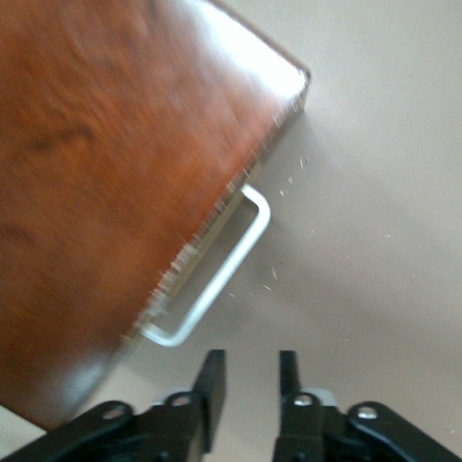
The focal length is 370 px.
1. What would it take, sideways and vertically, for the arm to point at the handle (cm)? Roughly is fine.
left 3 cm / up 1 cm
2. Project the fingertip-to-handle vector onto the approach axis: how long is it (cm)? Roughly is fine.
about 31 cm
